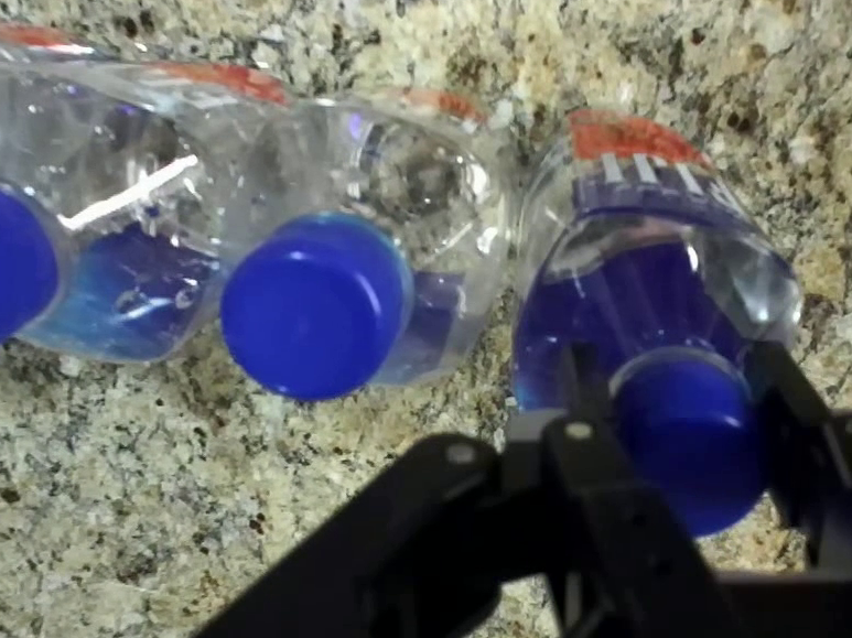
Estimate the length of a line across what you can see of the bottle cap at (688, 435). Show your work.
True size ~ 3.4 cm
Edges: (668, 359), (715, 532)
Apparent size = sqrt((715 - 668)**2 + (532 - 359)**2) = 179 px
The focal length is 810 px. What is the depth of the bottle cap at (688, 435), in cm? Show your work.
Distance = focal length * true size / apparent size = 810 * 3.4 / 179 = 15.4 cm
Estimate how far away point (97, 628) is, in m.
0.37
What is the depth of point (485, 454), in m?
0.12
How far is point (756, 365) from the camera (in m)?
0.16
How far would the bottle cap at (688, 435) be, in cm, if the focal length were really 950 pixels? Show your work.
Distance = focal length * true size / apparent size = 950 * 3.4 / 179 = 18.0 cm
